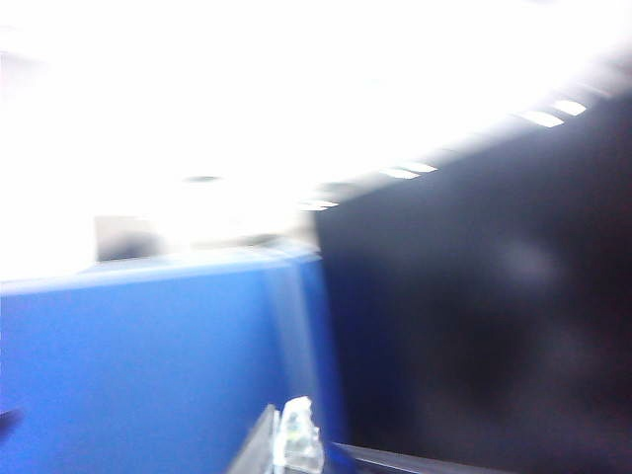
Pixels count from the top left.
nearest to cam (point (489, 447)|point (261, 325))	point (489, 447)
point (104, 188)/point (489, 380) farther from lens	point (104, 188)
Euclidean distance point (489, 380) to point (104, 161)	257.9 centimeters
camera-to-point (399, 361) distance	56.1 centimeters
